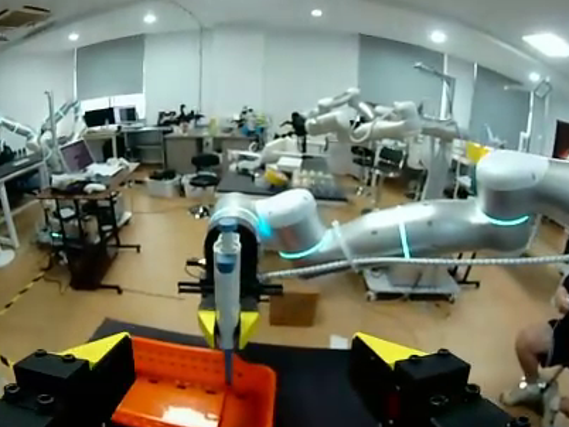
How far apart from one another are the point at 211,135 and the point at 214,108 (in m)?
1.21

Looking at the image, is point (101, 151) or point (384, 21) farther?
point (101, 151)

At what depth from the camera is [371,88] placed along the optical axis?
15.544 feet

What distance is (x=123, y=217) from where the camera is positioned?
8.900 ft

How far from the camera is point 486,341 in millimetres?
1600

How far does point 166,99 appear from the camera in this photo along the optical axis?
480.3 centimetres

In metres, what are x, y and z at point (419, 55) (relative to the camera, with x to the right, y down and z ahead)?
(2.532, -2.823, 4.505)

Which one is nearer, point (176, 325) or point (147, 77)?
point (176, 325)

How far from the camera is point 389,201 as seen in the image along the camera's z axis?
12.960 ft

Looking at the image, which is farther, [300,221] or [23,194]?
[23,194]

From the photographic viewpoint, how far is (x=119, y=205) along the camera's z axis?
2.64 meters

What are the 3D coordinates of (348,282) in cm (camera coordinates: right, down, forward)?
(49.0, 50.4, 217.7)

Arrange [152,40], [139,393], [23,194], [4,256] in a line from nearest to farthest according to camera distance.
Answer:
[139,393] → [4,256] → [23,194] → [152,40]

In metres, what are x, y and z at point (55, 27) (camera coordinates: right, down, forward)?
(-2.964, -2.661, 2.615)

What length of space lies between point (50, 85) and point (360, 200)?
5.72 m

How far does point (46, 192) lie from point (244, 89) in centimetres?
382.8

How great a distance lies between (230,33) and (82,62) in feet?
10.01

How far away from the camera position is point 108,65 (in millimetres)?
4491

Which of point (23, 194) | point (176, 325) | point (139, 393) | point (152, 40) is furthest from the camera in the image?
point (152, 40)

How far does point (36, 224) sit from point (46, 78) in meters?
3.27

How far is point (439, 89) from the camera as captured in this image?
4.73 m

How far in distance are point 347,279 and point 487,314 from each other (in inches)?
48.18

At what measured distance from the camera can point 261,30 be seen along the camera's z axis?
167.52 inches
